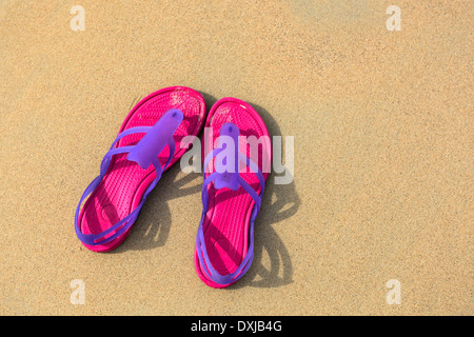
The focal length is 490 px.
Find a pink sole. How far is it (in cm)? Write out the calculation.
Position in the image: (226, 199)
Edge pixels: (220, 285), (241, 102)
Size in pixels = sqrt((241 - 220)^2 + (285 - 102)^2) = 184 px
Real size: about 25.4 cm
Depth = focal length * real size / size in pixels = 490 * 25.4 / 184 = 67.6 cm
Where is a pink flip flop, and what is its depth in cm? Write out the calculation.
Position in the image: (230, 191)
Edge pixels: (221, 285), (240, 100)
Size in pixels = sqrt((240 - 221)^2 + (285 - 100)^2) = 186 px
Real size: about 25.4 cm
Depth = focal length * real size / size in pixels = 490 * 25.4 / 186 = 66.9 cm
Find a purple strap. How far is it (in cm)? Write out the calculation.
Position in the image: (228, 182)
Edge pixels: (223, 283), (232, 123)
Size in pixels = sqrt((232 - 223)^2 + (283 - 123)^2) = 160 px
Real size: about 20.4 cm
Depth = focal length * real size / size in pixels = 490 * 20.4 / 160 = 62.5 cm
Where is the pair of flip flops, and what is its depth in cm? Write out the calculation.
Position in the image: (159, 154)
Edge pixels: (85, 190), (267, 171)
Size in pixels = sqrt((267 - 85)^2 + (190 - 171)^2) = 183 px
Real size: about 25.2 cm
Depth = focal length * real size / size in pixels = 490 * 25.2 / 183 = 67.5 cm
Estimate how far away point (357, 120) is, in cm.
71.1
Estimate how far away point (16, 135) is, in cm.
73.6
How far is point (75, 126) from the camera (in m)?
0.733
